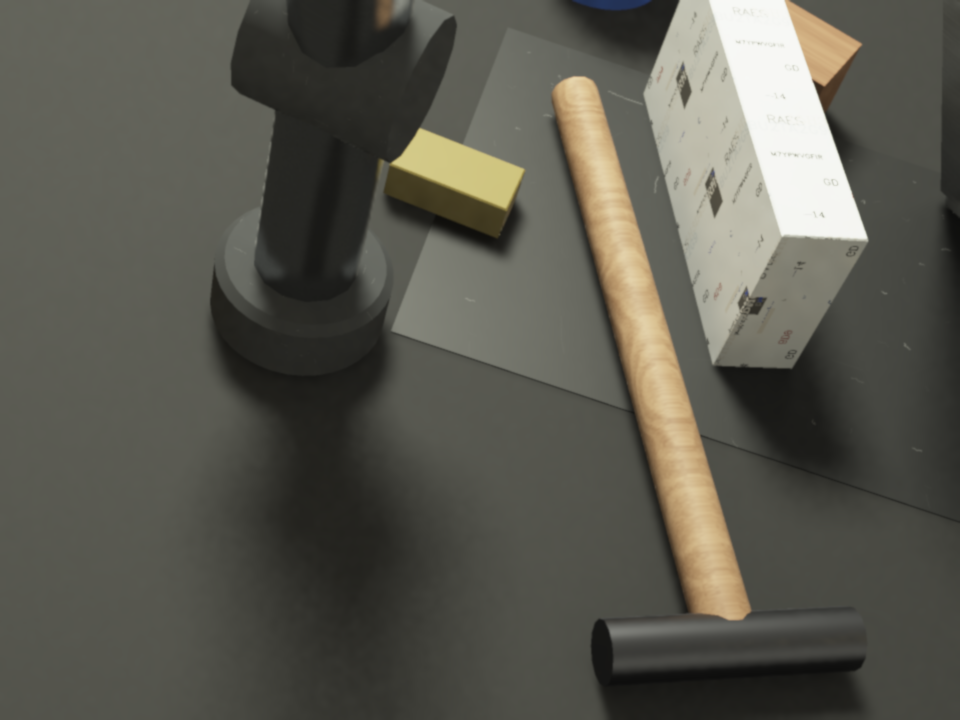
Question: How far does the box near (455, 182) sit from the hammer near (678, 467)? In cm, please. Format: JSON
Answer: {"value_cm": 18.3}

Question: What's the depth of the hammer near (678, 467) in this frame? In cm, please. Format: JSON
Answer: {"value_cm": 67.3}

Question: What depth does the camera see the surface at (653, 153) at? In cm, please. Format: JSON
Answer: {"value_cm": 82.8}

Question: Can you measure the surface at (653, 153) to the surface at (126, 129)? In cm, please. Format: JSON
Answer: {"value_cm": 27.3}

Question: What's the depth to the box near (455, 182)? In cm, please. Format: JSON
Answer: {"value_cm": 75.4}

